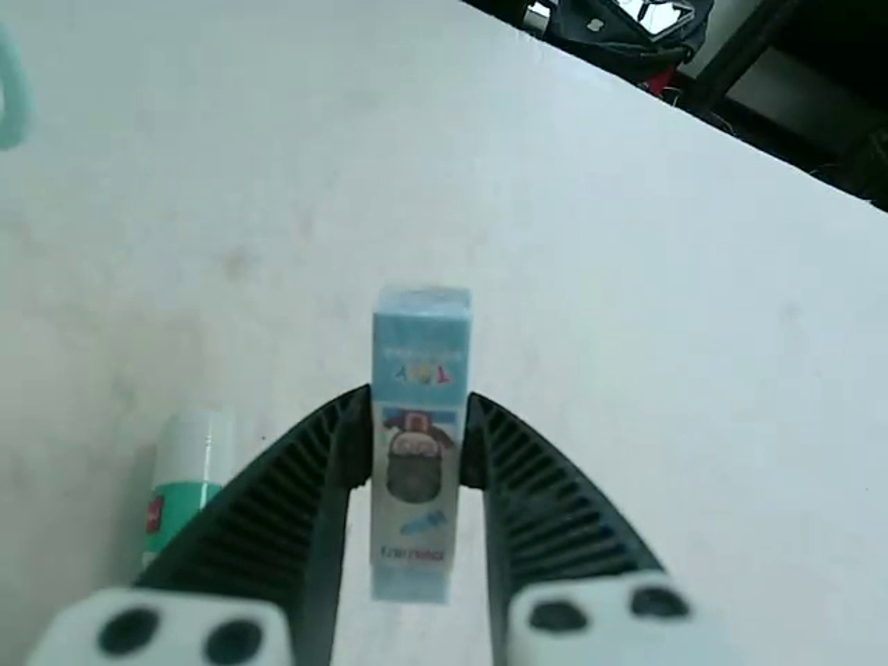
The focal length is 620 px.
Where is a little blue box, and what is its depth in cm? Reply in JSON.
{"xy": [421, 348], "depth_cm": 12.3}
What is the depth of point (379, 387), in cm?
12.5
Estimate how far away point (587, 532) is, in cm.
9.4
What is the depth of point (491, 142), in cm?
37.5
